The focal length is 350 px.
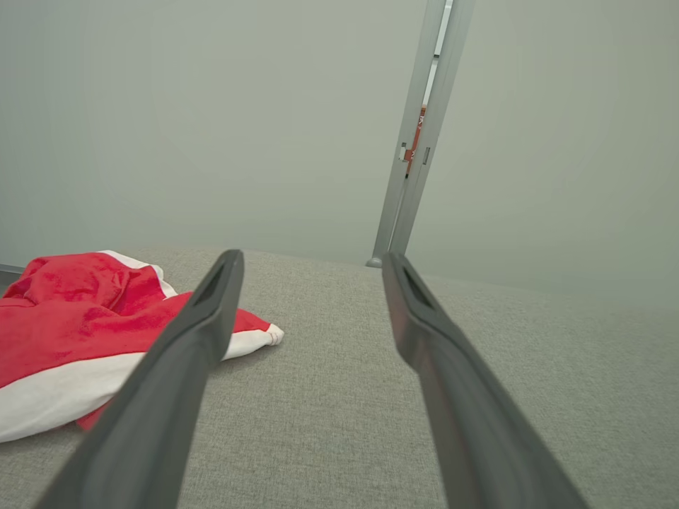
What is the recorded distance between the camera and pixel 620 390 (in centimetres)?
34.1

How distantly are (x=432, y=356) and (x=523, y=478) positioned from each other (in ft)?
0.086

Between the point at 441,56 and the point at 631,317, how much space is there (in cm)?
51.9

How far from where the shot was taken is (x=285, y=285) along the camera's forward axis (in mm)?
409

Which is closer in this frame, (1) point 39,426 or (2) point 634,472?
(1) point 39,426

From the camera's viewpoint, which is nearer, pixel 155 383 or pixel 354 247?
pixel 155 383

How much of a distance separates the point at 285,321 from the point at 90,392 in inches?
6.90

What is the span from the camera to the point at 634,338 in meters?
0.437

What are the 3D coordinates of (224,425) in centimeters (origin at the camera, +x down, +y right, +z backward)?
(12.0, -8.0, -23.7)

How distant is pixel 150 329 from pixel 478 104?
0.692 meters

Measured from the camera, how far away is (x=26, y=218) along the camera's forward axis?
0.756m

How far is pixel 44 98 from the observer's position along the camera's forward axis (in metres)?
0.643

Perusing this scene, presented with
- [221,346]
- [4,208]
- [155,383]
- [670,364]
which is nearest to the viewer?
[155,383]

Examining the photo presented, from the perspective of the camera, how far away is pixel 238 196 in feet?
2.475

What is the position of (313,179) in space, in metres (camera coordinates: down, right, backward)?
(-0.164, -0.056, -0.744)

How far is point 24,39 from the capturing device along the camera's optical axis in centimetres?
59.0

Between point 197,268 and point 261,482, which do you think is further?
point 197,268

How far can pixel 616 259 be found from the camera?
836mm

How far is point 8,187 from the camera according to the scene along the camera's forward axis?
722 millimetres

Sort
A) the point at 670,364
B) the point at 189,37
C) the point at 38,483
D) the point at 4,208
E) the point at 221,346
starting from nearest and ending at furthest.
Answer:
the point at 221,346 < the point at 38,483 < the point at 670,364 < the point at 189,37 < the point at 4,208

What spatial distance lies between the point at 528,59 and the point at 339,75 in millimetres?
347

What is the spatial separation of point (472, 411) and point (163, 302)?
27.8 cm

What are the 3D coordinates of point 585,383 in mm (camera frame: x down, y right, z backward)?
(119, 226, -341)
